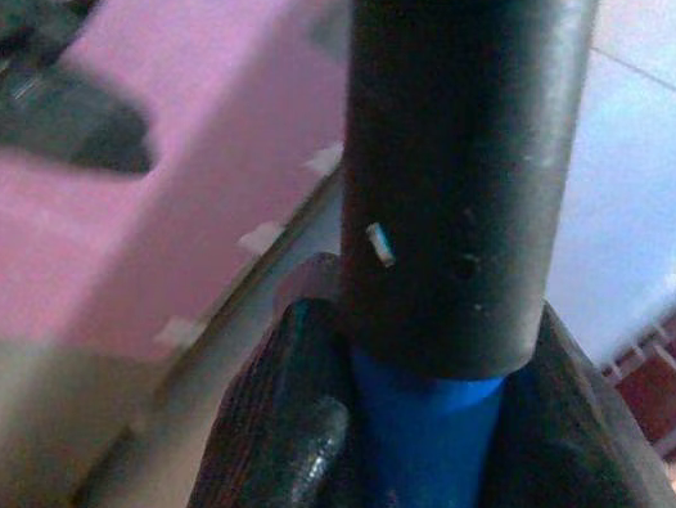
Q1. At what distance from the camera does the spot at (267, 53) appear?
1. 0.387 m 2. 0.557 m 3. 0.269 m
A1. 1.

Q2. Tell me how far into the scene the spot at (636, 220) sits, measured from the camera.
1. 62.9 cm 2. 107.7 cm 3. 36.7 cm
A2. 3.

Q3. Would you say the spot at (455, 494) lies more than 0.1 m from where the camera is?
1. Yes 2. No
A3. 2.

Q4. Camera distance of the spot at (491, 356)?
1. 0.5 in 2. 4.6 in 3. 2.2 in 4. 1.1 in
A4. 3.

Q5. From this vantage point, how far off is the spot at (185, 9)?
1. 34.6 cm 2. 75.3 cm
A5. 1.

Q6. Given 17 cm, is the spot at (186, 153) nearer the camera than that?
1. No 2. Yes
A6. 1.

